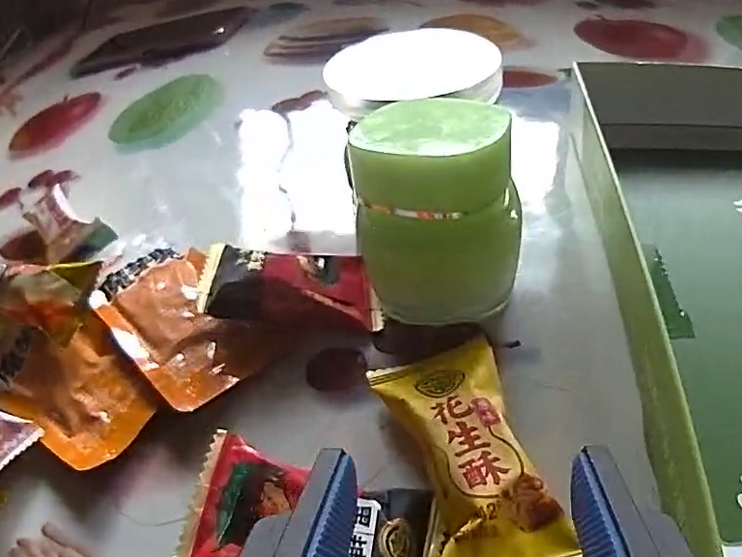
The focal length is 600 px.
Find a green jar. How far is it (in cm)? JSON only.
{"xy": [437, 197], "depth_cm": 16.5}
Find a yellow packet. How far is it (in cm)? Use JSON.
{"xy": [500, 534], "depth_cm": 13.5}
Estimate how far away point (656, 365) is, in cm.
15.2
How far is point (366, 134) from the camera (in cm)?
17.1
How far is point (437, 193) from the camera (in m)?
0.16
